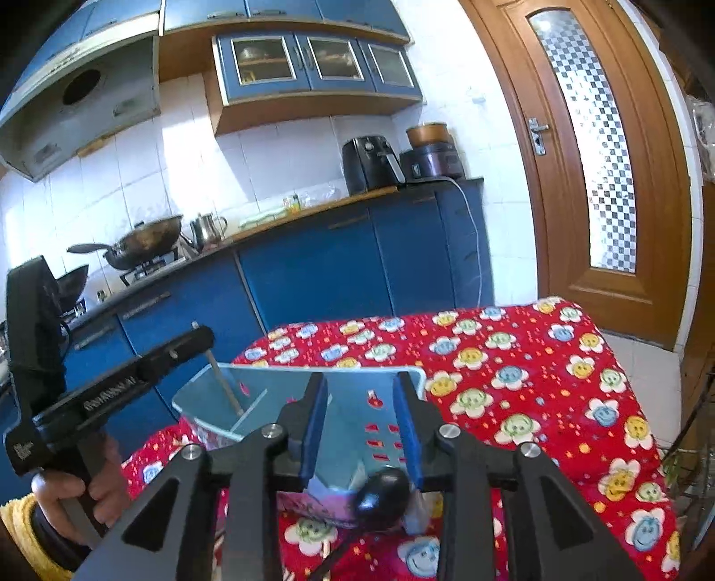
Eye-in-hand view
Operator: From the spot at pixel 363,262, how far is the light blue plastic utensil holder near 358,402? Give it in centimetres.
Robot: Around 77.9 centimetres.
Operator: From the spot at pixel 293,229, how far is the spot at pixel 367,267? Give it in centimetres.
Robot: Around 29.4 centimetres.
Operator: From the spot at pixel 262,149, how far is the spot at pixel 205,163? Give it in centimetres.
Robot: Around 28.4 centimetres.
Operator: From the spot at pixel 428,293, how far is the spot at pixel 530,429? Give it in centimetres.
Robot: Around 99.0 centimetres.
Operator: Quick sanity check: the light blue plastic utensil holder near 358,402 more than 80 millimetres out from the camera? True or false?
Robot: true
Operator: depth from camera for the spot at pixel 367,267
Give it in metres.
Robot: It's 0.932 metres away.
